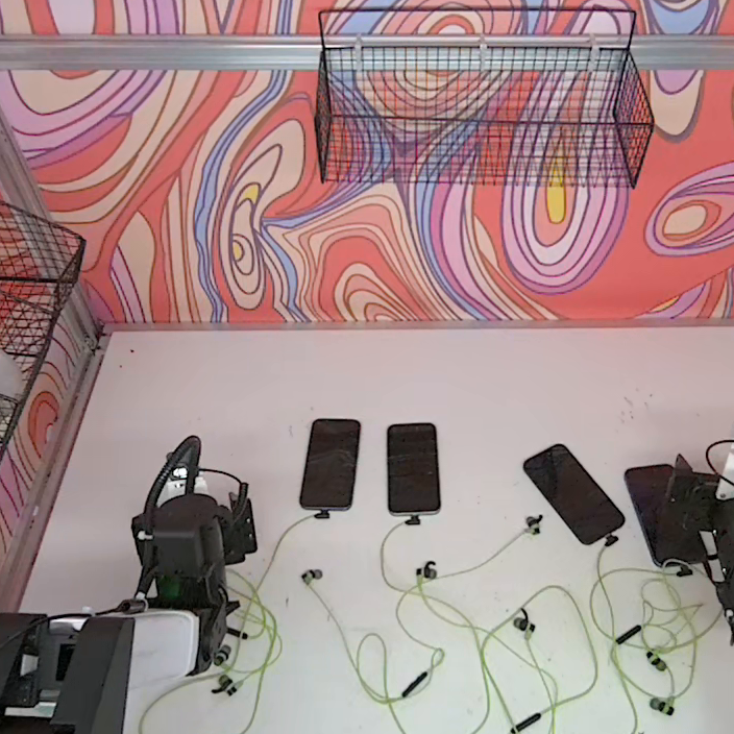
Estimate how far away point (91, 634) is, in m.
0.491
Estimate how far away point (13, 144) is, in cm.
99.5
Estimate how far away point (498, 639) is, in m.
0.907
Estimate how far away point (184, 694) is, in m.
0.859
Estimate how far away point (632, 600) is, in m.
0.932
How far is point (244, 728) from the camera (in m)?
0.841
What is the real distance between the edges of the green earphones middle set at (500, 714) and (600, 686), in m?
0.121
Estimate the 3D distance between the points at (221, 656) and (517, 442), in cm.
47.6
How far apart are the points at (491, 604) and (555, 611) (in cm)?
7.7
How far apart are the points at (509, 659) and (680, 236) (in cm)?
66.7
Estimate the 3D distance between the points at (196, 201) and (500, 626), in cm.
71.5
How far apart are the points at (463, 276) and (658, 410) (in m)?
0.362
